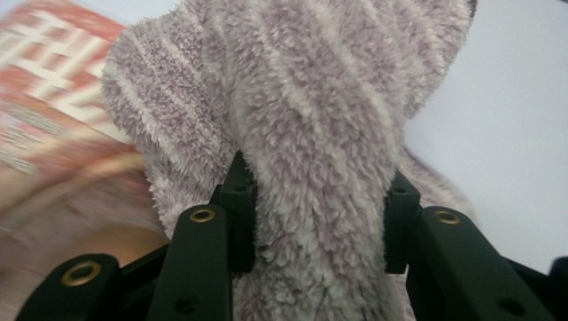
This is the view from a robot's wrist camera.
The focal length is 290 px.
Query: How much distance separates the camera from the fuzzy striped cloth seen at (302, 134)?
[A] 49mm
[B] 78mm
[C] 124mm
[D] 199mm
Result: [B] 78mm
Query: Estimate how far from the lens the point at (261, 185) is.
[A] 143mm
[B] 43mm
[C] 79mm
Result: [C] 79mm
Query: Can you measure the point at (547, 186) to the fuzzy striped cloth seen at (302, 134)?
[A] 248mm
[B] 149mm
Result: [B] 149mm
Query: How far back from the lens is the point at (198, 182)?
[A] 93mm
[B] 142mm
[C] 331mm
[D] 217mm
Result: [A] 93mm
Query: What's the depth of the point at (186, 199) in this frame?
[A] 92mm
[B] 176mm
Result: [A] 92mm
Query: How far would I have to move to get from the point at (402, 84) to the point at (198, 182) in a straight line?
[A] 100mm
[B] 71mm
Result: [B] 71mm
